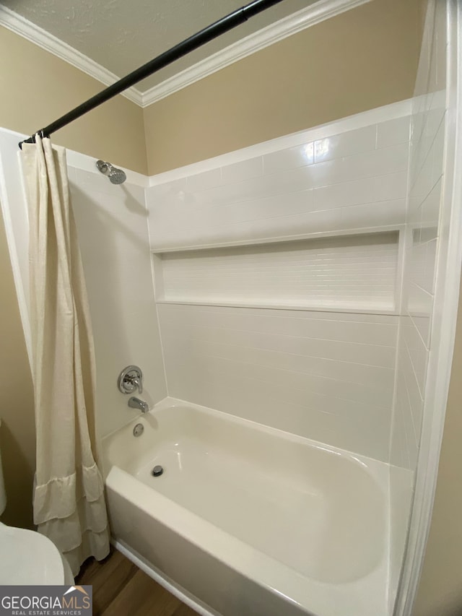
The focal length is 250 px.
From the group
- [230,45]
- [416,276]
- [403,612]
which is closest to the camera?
[403,612]

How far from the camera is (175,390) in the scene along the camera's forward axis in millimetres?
1857

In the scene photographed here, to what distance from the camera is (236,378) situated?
157cm

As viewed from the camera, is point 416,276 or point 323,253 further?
point 323,253

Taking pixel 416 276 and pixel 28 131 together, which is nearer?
pixel 416 276

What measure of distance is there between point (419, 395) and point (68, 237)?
4.13 ft

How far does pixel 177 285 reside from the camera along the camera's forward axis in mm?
1760

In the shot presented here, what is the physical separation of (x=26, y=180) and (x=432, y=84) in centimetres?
132

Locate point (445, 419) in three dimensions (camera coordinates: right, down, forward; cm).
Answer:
(36, 18, 41)

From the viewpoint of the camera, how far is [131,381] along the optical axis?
1.59m

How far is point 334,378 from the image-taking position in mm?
1260

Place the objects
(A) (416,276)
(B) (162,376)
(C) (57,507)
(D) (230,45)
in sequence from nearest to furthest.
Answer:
(A) (416,276), (C) (57,507), (D) (230,45), (B) (162,376)

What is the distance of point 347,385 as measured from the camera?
1231mm

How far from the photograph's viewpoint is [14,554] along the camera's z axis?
2.41 ft

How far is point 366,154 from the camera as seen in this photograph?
104 centimetres

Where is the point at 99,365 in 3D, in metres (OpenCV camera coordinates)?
(-0.76, 0.33, 1.43)

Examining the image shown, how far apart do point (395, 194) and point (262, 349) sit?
96 centimetres

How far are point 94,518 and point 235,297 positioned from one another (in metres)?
1.28

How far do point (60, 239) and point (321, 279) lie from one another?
1.17 m

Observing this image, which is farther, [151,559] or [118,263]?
[118,263]

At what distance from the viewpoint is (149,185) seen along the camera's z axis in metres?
1.68

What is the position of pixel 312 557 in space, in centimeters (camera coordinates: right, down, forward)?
(35, 107, 106)

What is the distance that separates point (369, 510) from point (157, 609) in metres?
0.97
